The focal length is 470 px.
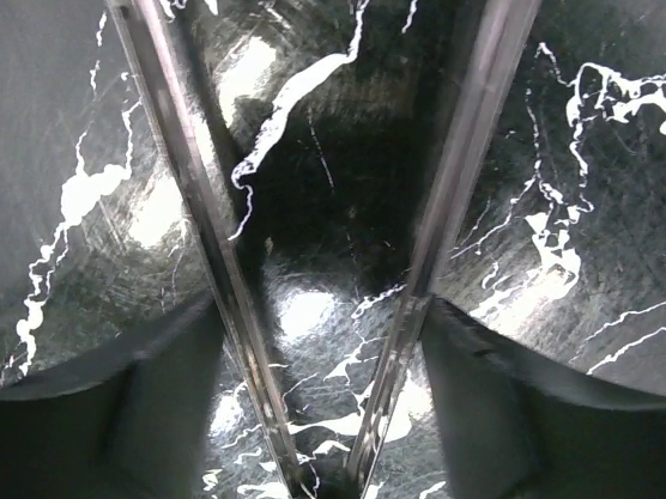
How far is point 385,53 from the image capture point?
0.124m

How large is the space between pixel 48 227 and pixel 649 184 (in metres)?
0.185

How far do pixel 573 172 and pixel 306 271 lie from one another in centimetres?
8.5

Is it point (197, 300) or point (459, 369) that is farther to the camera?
point (197, 300)

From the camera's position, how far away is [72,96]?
131mm

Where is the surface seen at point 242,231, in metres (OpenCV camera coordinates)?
(-0.028, -0.006, 0.146)

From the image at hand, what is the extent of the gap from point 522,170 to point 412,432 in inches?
4.08

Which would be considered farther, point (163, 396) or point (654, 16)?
point (654, 16)

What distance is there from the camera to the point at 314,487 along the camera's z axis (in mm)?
190

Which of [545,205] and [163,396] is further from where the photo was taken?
[545,205]

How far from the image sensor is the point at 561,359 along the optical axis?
0.161 m

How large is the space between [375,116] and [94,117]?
8.1cm

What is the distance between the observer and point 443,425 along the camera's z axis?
0.122m

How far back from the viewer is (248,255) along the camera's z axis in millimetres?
149

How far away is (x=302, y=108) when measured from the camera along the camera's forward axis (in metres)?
0.131

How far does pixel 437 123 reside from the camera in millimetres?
131

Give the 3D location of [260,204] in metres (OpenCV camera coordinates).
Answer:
(-0.022, -0.014, 0.142)

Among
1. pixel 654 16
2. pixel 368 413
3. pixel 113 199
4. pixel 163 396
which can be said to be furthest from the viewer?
pixel 368 413

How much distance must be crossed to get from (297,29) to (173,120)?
0.044 meters

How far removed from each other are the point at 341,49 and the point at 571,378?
0.314ft

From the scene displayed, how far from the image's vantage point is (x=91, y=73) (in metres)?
0.128

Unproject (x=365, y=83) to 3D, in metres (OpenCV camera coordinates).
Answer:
(0.009, -0.046, 0.127)

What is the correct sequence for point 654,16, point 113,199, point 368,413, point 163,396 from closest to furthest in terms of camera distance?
1. point 163,396
2. point 654,16
3. point 113,199
4. point 368,413
